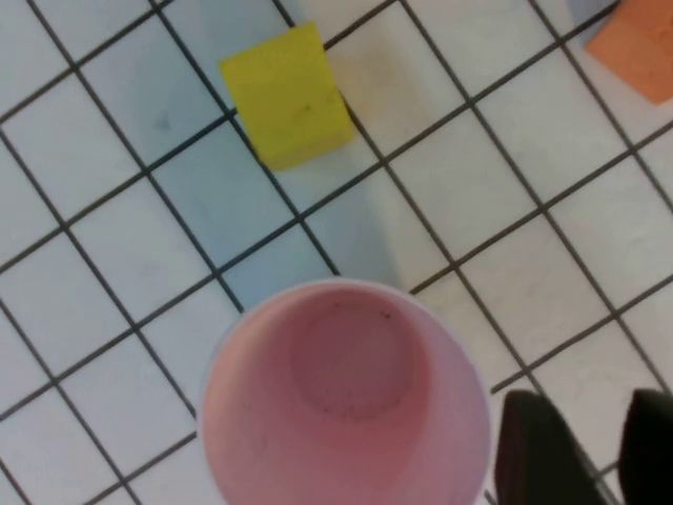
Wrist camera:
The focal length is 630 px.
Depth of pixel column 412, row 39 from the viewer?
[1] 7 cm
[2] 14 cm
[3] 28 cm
[3] 28 cm
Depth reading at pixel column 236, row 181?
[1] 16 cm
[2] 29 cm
[2] 29 cm
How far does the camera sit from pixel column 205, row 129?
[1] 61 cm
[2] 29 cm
[2] 29 cm
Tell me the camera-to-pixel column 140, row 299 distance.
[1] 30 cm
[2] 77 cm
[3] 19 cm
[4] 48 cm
[1] 30 cm
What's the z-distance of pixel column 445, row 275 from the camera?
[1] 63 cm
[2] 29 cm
[2] 29 cm
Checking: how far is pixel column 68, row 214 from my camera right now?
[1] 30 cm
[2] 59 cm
[1] 30 cm
